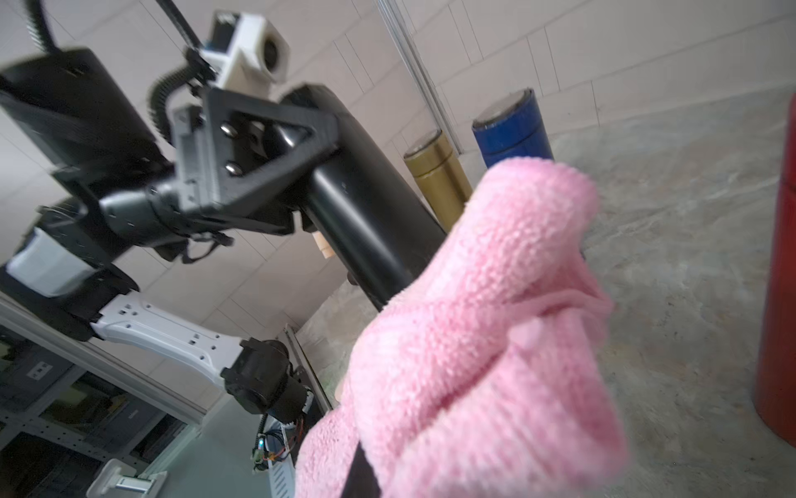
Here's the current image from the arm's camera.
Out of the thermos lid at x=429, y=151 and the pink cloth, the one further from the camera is the thermos lid.
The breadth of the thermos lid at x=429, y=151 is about 6 centimeters.
